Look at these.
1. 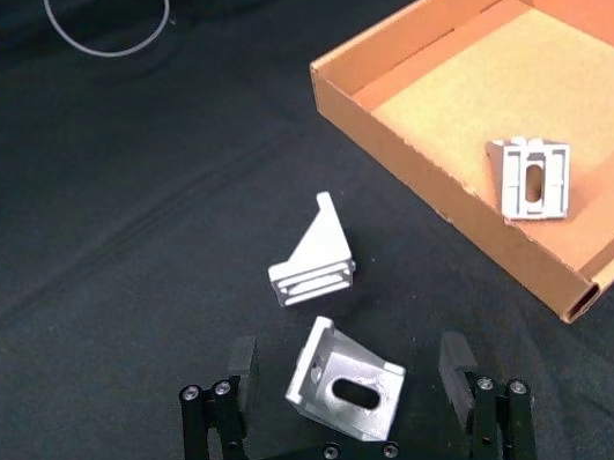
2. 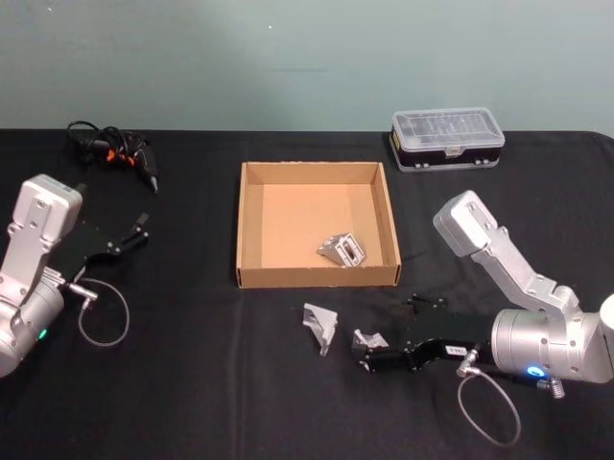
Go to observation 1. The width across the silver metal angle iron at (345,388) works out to 3.7 centimetres.
